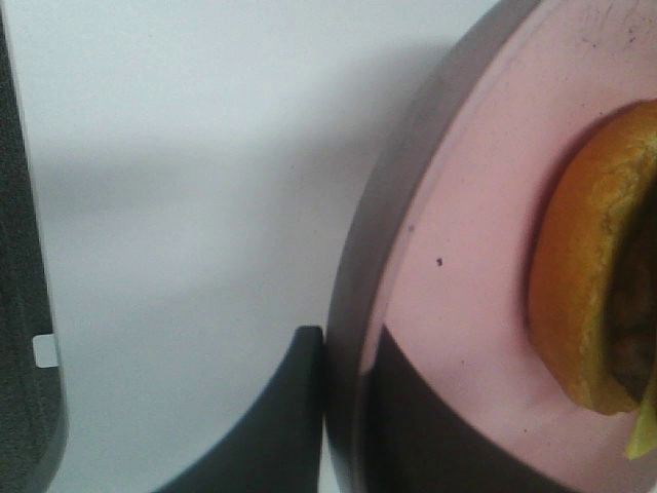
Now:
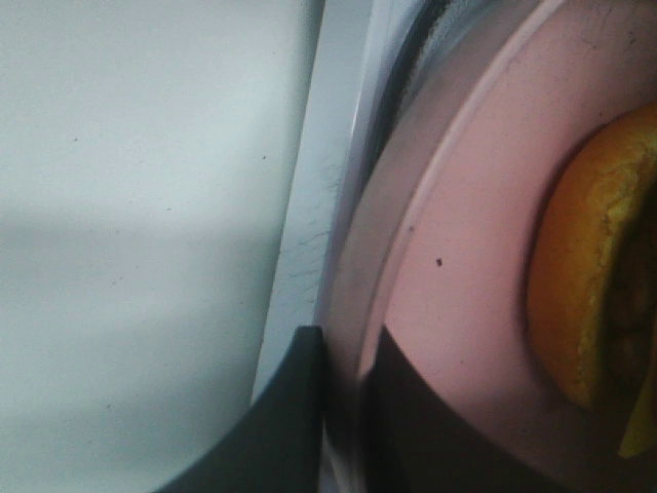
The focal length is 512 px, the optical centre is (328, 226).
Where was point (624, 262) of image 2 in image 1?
moved
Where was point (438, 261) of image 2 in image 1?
moved
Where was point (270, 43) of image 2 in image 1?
out of view
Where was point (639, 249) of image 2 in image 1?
moved
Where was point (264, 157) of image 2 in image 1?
out of view
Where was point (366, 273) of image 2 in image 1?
moved
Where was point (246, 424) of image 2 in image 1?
on the gripper
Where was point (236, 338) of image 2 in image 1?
out of view
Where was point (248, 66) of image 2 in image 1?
out of view
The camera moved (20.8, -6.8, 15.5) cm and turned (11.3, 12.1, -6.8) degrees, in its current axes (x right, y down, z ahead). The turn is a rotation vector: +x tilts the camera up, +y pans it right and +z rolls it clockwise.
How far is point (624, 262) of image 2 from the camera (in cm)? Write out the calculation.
Match in image 1: it moved, so can't triangulate
Estimated depth ≈ 13.6 cm
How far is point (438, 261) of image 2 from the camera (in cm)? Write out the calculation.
Match in image 1: it moved, so can't triangulate
Estimated depth ≈ 12.9 cm
